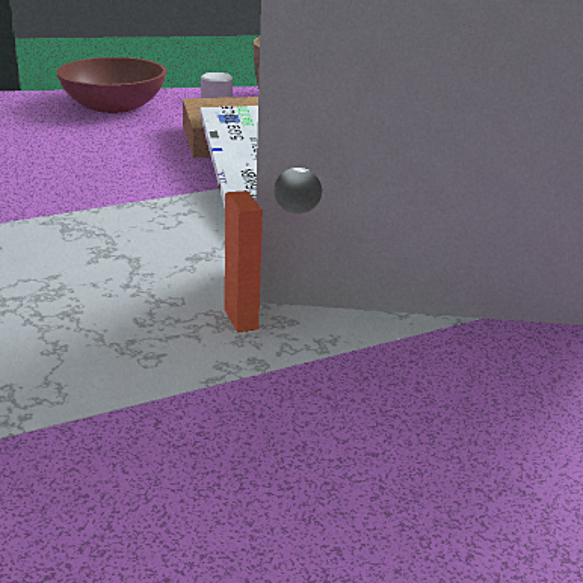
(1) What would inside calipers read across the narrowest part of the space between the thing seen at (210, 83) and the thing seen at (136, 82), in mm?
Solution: 31
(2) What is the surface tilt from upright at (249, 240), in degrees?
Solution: 0
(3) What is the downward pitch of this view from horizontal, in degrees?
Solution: 28
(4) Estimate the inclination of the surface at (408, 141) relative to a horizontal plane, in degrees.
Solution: 90
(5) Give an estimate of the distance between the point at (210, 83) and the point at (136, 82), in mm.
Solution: 72
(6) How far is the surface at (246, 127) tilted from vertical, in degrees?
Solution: 81
